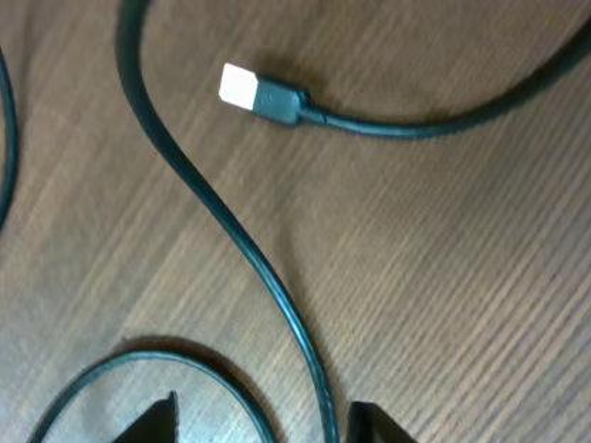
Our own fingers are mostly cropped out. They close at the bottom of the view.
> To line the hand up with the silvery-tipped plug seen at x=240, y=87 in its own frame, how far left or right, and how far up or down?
1.1 cm to the left, then 5.6 cm up
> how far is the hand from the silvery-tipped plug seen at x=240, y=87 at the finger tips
12.8 cm
